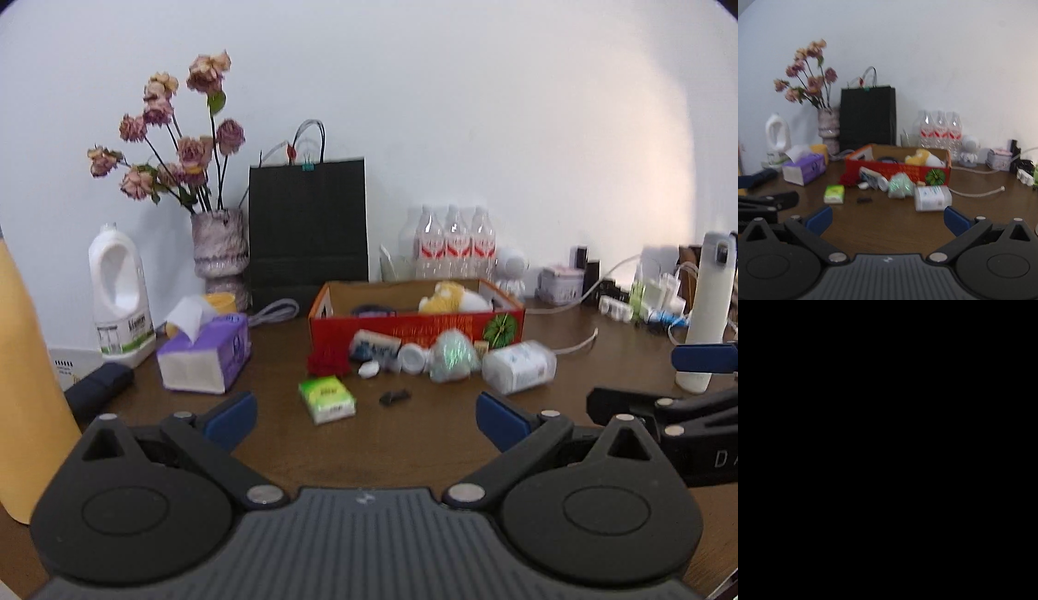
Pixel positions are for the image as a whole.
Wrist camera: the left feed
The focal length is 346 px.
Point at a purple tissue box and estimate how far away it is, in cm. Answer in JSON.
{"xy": [205, 353], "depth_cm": 40.8}
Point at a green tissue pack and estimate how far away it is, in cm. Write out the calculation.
Position in the image: (327, 398)
Endpoints: (305, 405), (350, 392)
Span in pixels = sqrt((350 - 305)**2 + (405 - 392)**2) = 47 px
True span ~ 5.4 cm
Distance from the camera = focal length * true span / span in pixels = 346 * 5.4 / 47 = 39.8 cm
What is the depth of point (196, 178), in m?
0.59
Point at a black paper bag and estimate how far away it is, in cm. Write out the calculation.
Position in the image: (308, 225)
Endpoints: (302, 164), (308, 309)
Span in pixels = sqrt((308 - 302)**2 + (309 - 164)**2) = 145 px
True span ~ 31.2 cm
Distance from the camera = focal length * true span / span in pixels = 346 * 31.2 / 145 = 74.4 cm
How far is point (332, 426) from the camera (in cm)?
36.8
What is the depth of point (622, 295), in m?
0.72
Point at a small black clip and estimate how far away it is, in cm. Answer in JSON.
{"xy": [395, 395], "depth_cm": 41.7}
